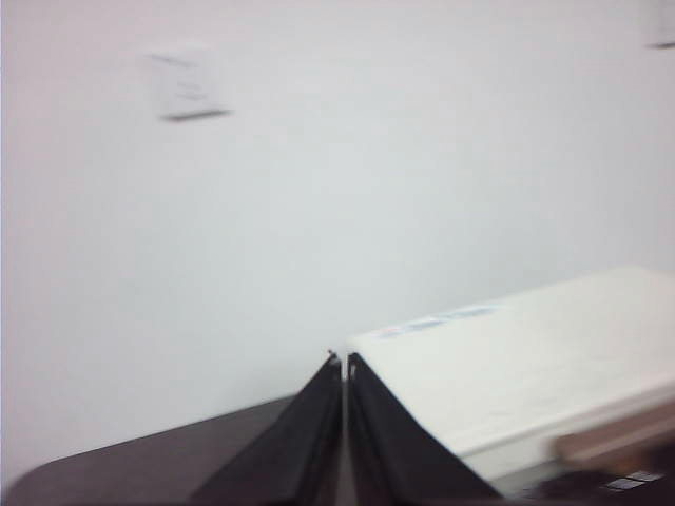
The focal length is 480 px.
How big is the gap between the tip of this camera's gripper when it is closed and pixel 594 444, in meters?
0.27

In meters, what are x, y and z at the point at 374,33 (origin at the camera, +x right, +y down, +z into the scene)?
(0.044, -0.328, 0.715)

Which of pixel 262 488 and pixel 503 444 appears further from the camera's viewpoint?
pixel 503 444

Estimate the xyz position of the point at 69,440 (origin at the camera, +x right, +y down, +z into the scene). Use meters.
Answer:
(-0.419, 0.283, 0.728)

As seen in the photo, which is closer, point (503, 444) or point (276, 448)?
point (276, 448)

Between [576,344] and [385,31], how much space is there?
0.53 m

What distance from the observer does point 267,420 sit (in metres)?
0.76

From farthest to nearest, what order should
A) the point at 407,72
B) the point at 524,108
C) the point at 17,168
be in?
the point at 524,108, the point at 407,72, the point at 17,168

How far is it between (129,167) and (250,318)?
0.28 meters

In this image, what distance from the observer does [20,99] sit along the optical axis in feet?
2.07

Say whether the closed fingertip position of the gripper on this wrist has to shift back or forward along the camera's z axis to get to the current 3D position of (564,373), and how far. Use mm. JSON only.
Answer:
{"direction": "forward", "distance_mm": 252}

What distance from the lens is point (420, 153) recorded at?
77.0cm

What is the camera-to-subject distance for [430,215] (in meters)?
0.80

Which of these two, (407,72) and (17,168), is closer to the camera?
(17,168)

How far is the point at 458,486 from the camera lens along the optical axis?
0.218 feet

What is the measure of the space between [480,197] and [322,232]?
28.0cm

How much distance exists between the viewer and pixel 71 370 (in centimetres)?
70.7

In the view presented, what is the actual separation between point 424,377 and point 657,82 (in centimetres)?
77.3

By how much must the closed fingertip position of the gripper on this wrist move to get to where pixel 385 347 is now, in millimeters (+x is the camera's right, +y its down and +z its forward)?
(38, 63, 349)

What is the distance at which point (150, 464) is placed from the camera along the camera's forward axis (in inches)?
27.20

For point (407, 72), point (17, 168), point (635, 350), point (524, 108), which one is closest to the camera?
point (635, 350)

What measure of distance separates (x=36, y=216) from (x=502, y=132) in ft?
2.34

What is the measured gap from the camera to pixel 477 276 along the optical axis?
33.35 inches

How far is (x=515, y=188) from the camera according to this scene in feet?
2.72

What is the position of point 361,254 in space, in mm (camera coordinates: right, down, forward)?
(26, 2, 782)

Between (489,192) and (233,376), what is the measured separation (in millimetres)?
526

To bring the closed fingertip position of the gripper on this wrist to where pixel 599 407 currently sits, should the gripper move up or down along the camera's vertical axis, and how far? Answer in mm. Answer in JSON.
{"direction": "down", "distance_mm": 76}
